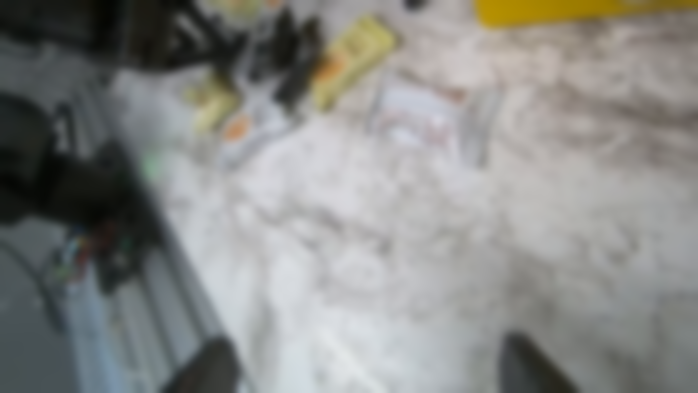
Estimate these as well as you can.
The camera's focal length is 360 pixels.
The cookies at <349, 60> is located 24.2 cm from the end effector's fingertips.
